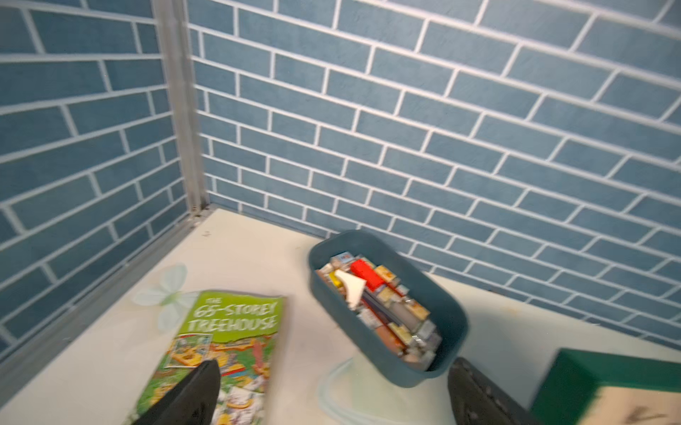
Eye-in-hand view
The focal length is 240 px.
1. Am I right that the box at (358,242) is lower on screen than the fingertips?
nope
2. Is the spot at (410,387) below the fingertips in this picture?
yep
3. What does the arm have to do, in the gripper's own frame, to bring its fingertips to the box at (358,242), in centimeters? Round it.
5 right, then 15 down, then 35 forward
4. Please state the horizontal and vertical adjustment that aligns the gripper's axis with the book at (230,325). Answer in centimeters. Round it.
13 left, then 16 down
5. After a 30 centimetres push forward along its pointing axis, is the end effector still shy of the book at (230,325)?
nope
